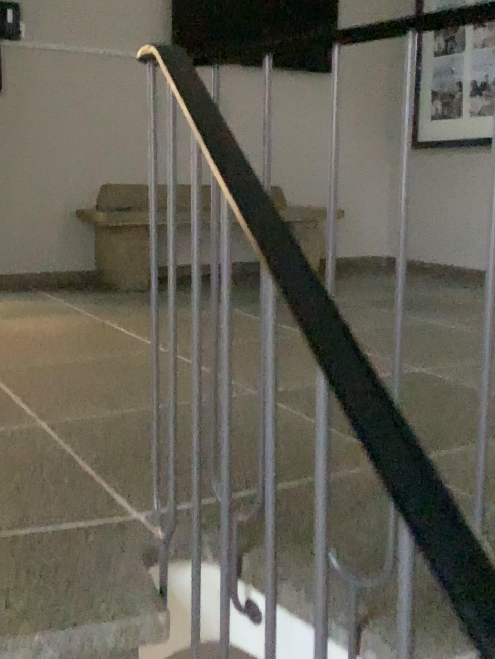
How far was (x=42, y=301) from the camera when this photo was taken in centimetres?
436

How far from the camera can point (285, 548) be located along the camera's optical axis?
1.64m

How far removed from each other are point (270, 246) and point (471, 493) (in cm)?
109

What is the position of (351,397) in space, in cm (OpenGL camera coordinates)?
(9, -6, -72)

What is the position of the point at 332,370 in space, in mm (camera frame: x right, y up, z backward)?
(76, -37, -745)

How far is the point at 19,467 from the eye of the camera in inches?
75.8

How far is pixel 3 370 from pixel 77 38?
2.76m

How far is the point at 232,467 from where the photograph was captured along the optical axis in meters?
1.79

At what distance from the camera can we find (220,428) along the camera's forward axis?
1.16 meters

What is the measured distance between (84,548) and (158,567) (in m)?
0.14

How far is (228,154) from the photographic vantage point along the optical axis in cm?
102

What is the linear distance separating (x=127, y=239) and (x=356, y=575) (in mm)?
3543

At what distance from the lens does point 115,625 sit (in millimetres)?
1349

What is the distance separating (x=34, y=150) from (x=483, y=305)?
161 inches

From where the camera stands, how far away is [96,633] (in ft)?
4.38

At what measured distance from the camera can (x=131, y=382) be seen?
2684mm

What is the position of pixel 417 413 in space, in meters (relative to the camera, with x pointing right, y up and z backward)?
(0.51, -0.25, -2.49)
